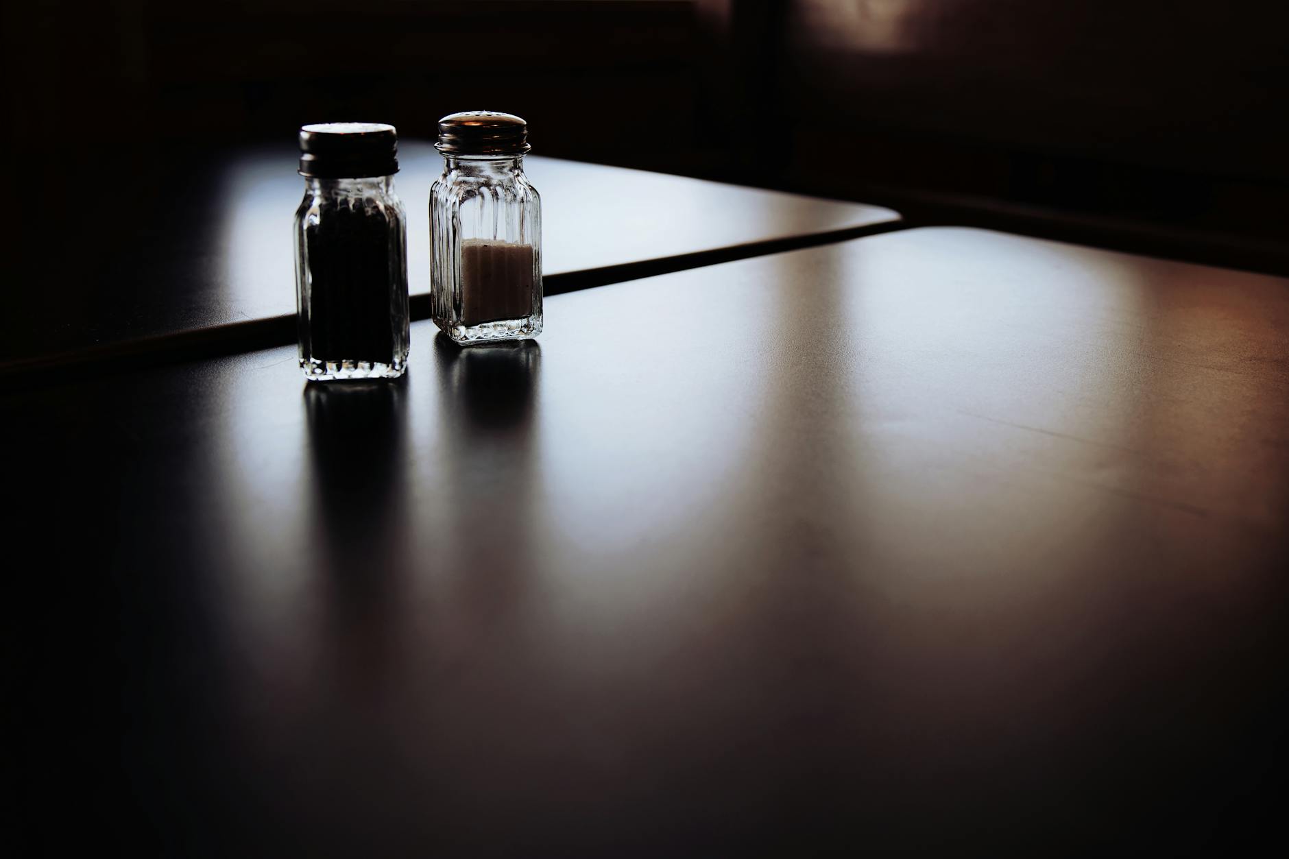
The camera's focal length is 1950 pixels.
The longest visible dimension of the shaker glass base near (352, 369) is 1.6 inches.
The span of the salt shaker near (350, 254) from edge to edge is 1.7 inches.
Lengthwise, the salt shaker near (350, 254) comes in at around 3.9 inches.
